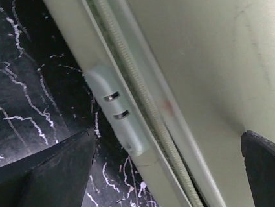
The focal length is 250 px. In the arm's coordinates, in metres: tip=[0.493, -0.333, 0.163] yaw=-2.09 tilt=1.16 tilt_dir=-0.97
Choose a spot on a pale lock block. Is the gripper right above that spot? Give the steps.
Pale lock block: pixel (118, 116)
Going straight down, the gripper lands at: (65, 130)
Gap right in the image ≈ 0.006 m
Gap up in the image ≈ 0.012 m
Image right, in the arm's axes = (cos(yaw), sin(yaw)) = (cos(-2.09), sin(-2.09)) = (-0.496, -0.868)
Image up, in the arm's axes = (-sin(yaw), cos(yaw)) = (0.868, -0.496)
Move = gap right * image right + gap up * image up = 0.006 * (-0.496, -0.868) + 0.012 * (0.868, -0.496) = (0.007, -0.011) m
New position = tip + move = (0.493, -0.333) + (0.007, -0.011) = (0.500, -0.344) m
Length of the move = sqrt(0.007^2 + (-0.011)^2) = 0.013 m
Lined up (within 0.02 m)? 0.013 < 0.02, so yes
